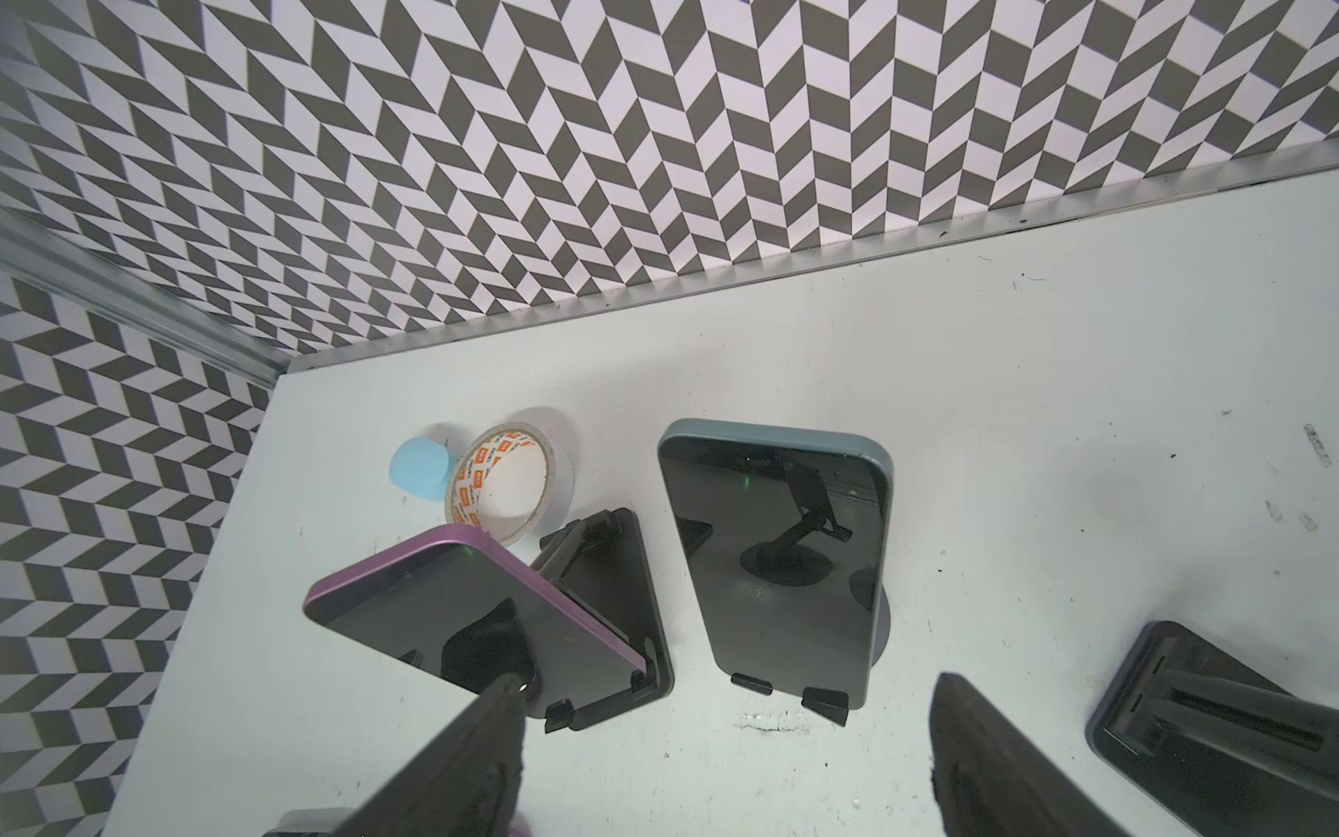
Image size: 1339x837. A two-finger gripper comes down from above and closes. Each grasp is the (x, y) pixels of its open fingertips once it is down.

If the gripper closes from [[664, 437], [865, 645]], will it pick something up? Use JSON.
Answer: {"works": false, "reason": "slips"}

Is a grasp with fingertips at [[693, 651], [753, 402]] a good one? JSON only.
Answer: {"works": true}

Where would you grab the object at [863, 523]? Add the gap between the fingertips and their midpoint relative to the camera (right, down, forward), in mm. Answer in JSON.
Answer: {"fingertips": [[720, 689], [775, 393]], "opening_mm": 90, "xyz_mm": [12, 26, 148]}

